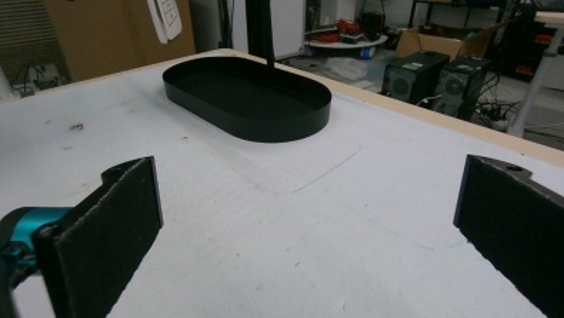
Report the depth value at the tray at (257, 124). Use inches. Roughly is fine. 14
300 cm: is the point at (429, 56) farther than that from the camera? No
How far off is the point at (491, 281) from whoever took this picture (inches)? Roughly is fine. 8
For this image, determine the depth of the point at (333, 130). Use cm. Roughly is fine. 39
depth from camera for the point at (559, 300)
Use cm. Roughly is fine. 6
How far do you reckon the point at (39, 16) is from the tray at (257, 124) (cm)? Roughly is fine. 302
